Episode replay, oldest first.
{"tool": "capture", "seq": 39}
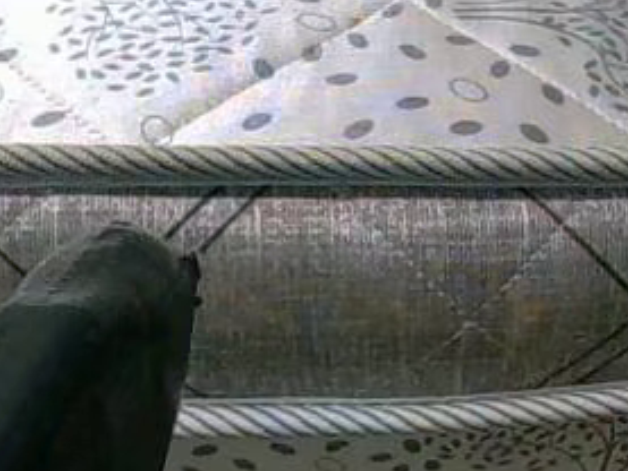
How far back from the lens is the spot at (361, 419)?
25.5 centimeters.
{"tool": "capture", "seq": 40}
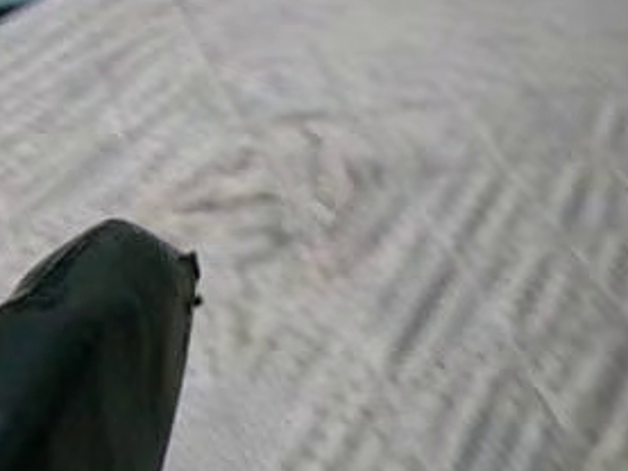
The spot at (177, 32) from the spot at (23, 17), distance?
13.7 centimeters.
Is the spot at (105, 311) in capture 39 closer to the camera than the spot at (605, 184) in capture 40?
Yes.
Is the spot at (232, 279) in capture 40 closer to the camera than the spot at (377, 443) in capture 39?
No.
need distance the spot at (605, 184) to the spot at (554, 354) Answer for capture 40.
20.4 centimeters.
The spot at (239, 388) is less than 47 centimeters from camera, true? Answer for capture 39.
Yes.
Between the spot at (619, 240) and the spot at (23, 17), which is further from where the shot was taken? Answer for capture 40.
The spot at (23, 17).
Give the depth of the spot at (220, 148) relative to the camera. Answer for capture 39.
23.6 centimeters.
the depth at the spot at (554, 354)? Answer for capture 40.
59.8 centimeters.
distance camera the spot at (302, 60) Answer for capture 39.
26.6 centimeters.
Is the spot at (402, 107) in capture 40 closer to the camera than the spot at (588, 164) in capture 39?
No.
